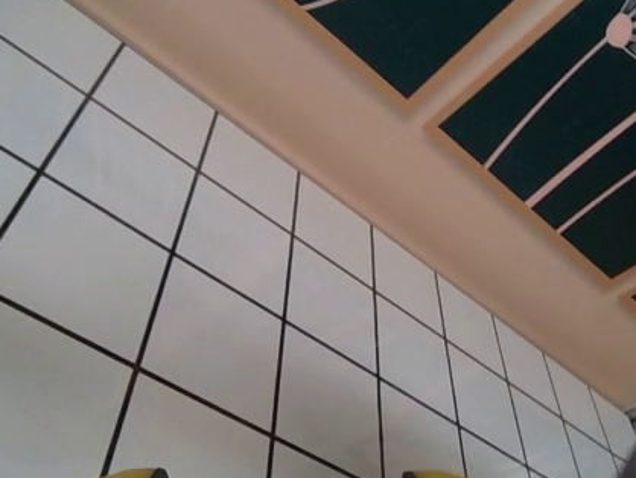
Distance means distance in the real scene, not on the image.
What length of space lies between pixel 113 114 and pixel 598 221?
52.4 cm

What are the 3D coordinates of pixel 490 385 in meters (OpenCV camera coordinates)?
(0.176, 0.150, 0.618)

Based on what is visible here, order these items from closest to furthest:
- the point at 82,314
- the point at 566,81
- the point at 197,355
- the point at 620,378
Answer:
the point at 82,314
the point at 197,355
the point at 566,81
the point at 620,378

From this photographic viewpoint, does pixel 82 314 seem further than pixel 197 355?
No

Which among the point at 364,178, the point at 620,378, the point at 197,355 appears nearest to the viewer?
the point at 197,355

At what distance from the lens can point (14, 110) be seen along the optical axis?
0.388m

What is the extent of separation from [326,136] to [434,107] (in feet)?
0.353

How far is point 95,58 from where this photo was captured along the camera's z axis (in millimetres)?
480

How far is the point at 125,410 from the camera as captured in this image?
31.3 centimetres

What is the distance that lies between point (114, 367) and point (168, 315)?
0.058m

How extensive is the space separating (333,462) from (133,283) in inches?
7.03

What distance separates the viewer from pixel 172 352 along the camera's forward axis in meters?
0.359

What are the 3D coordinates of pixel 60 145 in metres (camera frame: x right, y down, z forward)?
(-0.174, -0.063, 0.398)

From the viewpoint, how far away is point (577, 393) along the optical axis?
0.766 metres

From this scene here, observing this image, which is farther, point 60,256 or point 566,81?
point 566,81

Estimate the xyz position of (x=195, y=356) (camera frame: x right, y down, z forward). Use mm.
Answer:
(-77, 74, 370)

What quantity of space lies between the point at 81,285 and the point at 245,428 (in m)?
0.132

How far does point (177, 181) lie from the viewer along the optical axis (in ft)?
1.512

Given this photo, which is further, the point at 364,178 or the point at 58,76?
the point at 364,178

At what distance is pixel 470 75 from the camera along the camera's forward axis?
57.8 centimetres

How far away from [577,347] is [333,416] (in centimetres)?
50.0

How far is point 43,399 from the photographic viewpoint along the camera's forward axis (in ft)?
0.935

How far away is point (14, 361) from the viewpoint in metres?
0.286
